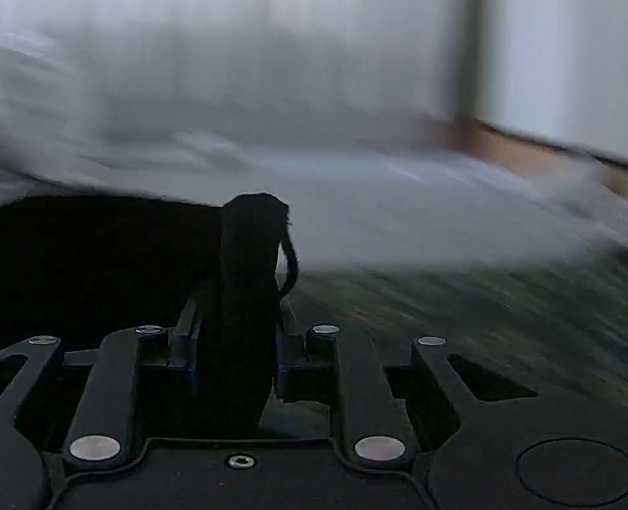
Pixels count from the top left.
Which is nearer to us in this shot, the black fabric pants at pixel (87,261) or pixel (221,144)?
The black fabric pants at pixel (87,261)

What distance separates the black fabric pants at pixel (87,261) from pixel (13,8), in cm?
About 170.0 centimeters

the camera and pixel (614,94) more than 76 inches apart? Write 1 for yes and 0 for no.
0

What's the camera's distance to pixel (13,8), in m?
About 1.287 meters

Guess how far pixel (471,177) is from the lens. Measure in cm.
About 140.4 centimeters

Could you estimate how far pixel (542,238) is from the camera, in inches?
About 34.1 inches

